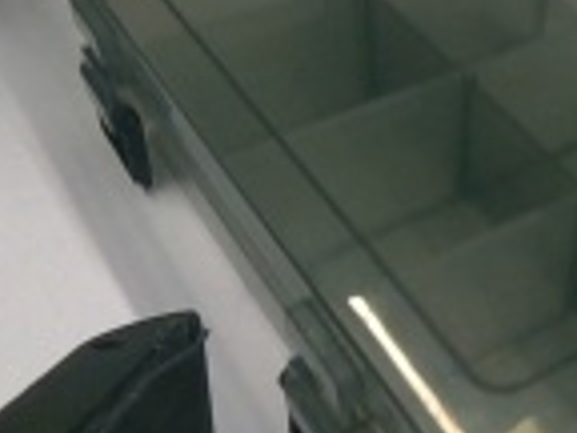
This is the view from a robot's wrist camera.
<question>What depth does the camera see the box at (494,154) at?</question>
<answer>8.4 inches</answer>
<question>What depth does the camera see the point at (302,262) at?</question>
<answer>6.3 inches</answer>
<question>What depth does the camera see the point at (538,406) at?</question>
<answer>5.2 inches</answer>
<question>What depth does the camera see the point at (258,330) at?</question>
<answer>8.5 inches</answer>
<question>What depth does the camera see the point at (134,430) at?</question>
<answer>3.1 inches</answer>
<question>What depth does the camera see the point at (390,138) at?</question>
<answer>8.3 inches</answer>
